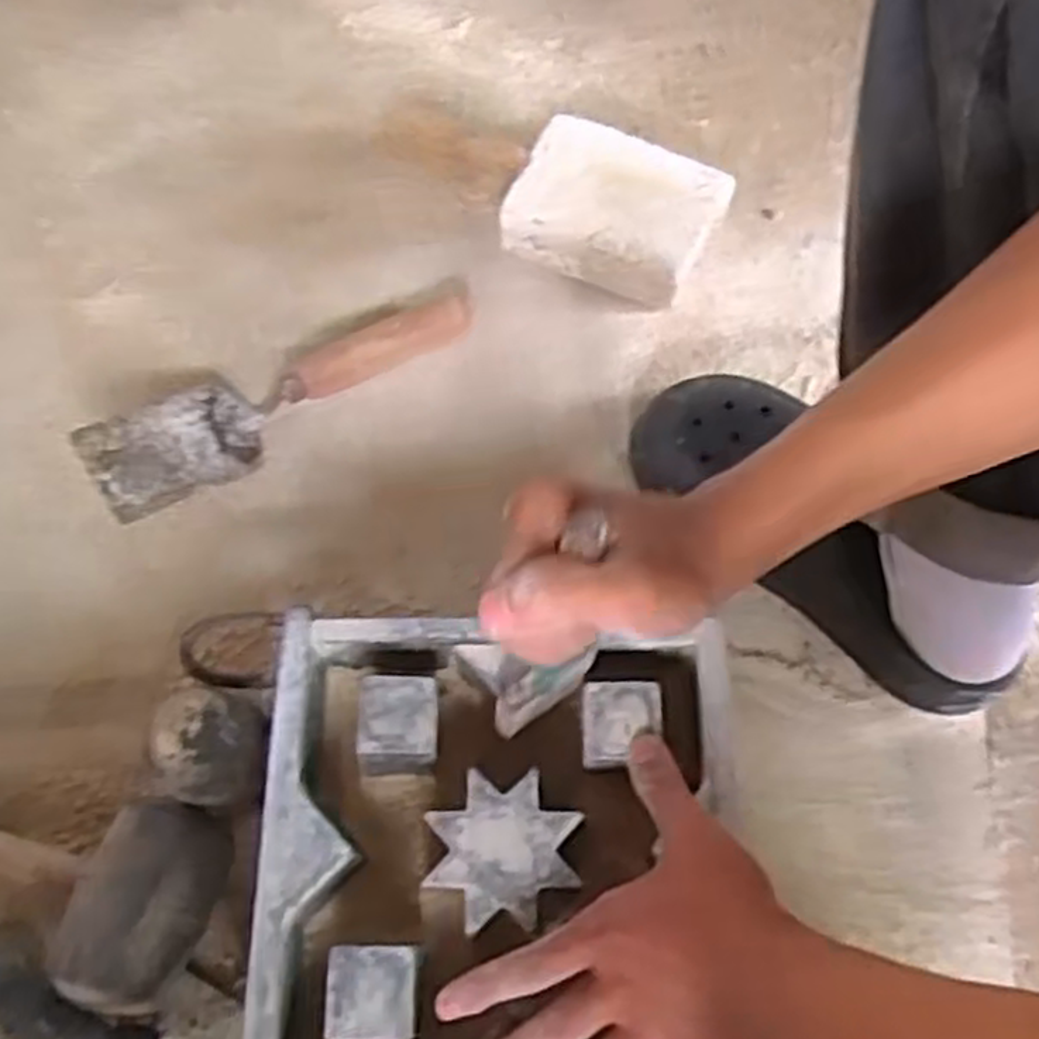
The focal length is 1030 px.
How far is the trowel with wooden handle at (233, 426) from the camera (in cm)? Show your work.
Edge pixels: (85, 472), (471, 320)
Actual size ≈ 28.0 cm
Apparent size = √((471 − 85)² + (472 − 320)²) = 415 px
Distance = focal length × actual size ÷ apparent size = 1030 × 28.0 ÷ 415 = 69.5 cm
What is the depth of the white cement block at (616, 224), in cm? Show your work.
Edge pixels: (516, 176), (701, 253)
Actual size ≈ 14.7 cm
Apparent size = √((701 − 516)² + (253 − 176)²) = 200 px
Distance = focal length × actual size ÷ apparent size = 1030 × 14.7 ÷ 200 = 75.7 cm
